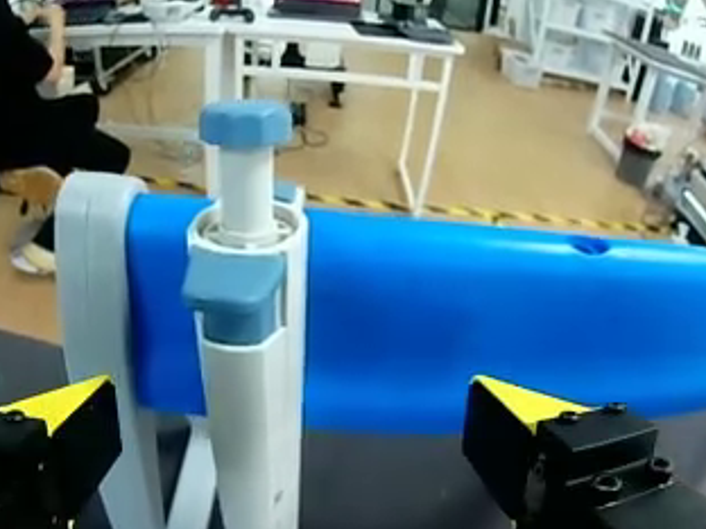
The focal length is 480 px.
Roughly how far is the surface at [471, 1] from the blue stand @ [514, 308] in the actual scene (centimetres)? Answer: approx. 582.3 cm
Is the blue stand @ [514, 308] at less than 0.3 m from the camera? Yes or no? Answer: yes
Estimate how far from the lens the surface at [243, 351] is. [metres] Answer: approx. 0.093 m
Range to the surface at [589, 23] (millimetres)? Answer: approx. 3595 mm
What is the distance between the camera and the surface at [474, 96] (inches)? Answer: approx. 129.1 in
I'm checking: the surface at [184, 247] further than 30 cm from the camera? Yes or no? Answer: no
